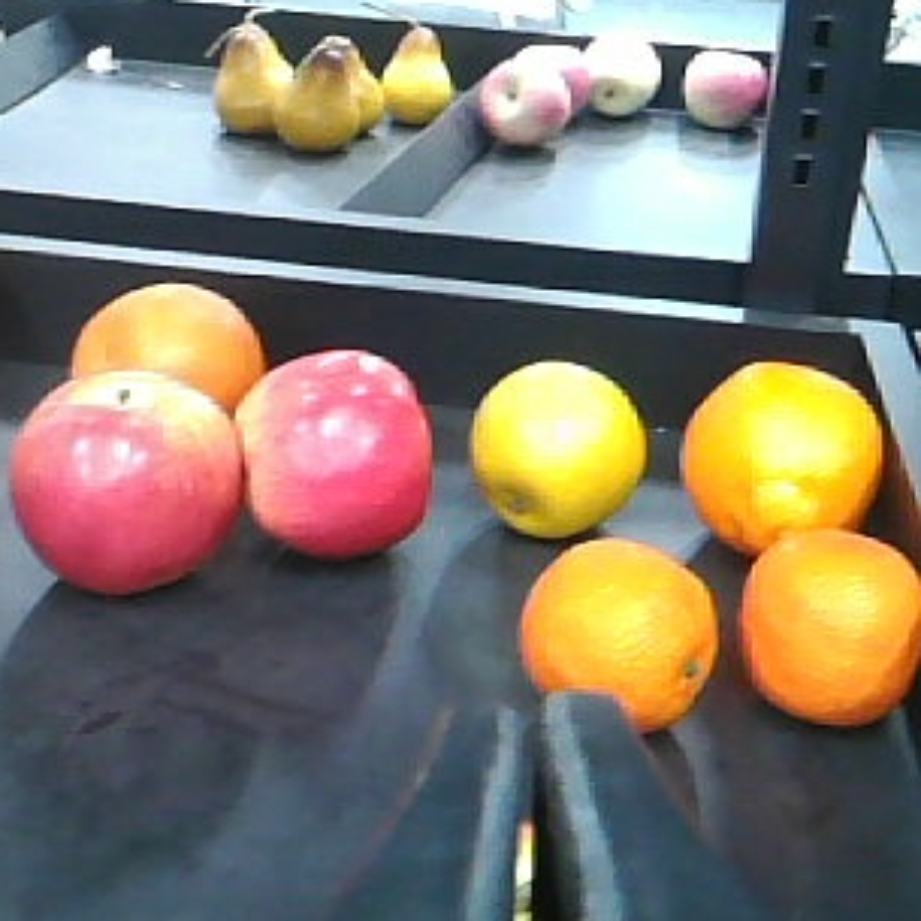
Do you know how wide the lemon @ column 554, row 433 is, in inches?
around 3.2 in

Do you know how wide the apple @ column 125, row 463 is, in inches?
around 3.7 in

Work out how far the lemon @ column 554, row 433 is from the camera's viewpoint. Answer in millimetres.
around 685 mm

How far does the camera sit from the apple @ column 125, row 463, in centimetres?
around 60.8 cm

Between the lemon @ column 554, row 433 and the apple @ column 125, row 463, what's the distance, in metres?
around 0.192 m

